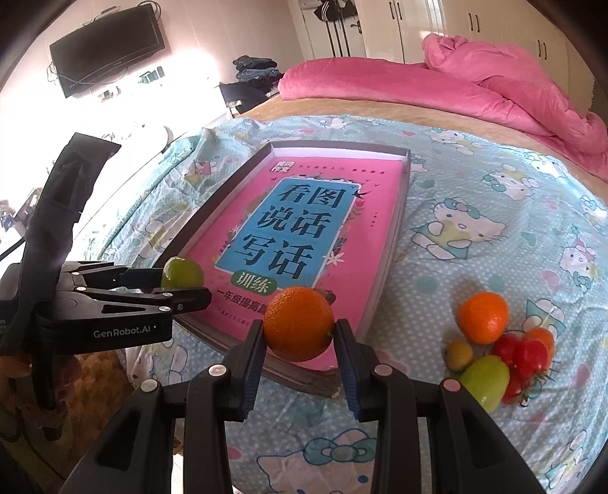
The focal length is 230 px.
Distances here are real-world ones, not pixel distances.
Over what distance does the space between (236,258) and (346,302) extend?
12.3 cm

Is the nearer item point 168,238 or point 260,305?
point 260,305

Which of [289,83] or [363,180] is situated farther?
[289,83]

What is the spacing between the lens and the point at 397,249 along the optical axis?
0.212 meters

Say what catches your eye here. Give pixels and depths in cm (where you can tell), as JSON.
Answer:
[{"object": "green fruit", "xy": [486, 380], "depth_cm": 10.5}, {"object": "blue cartoon-print bedsheet", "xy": [494, 198], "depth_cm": 22.7}, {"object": "pink quilt", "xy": [456, 87]}, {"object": "orange", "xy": [298, 323], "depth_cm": 10.4}, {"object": "small brownish fruit", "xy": [459, 354], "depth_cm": 13.2}]

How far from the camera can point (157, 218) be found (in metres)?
0.333

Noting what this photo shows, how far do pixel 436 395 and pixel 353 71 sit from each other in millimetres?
851

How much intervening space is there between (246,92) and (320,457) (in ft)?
6.045

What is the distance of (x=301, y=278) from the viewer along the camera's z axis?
207 millimetres

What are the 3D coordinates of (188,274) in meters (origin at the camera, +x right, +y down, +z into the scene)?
(-0.097, 0.007, 0.184)

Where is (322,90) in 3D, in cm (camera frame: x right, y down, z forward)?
(6.6, -57.1, 59.9)

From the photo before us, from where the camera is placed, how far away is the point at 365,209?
243mm

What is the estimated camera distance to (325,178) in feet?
0.973

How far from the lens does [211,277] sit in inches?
9.08

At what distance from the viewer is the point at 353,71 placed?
554 millimetres

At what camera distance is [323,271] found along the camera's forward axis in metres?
0.207

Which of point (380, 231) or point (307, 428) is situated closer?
point (307, 428)

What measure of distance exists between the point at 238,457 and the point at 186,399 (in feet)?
0.407
